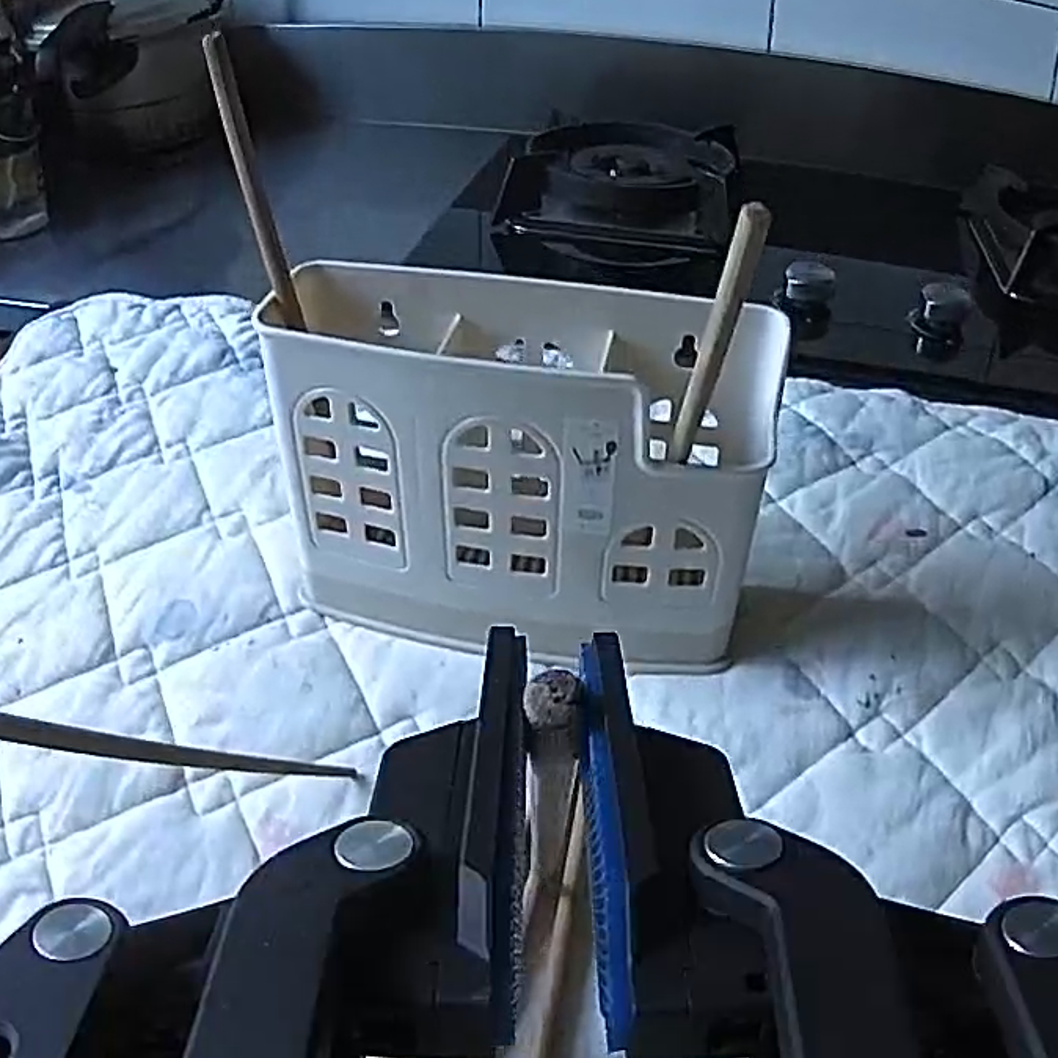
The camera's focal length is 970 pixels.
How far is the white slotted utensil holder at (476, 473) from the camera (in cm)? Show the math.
Actual size ≈ 18.5 cm
Edges: (280, 440), (762, 492)
Apparent size = √((762 − 280)² + (492 − 440)²) = 485 px
Depth = focal length × actual size ÷ apparent size = 970 × 18.5 ÷ 485 = 37.0 cm
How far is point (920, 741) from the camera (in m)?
0.361
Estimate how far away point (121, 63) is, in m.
0.907
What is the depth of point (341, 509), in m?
0.385
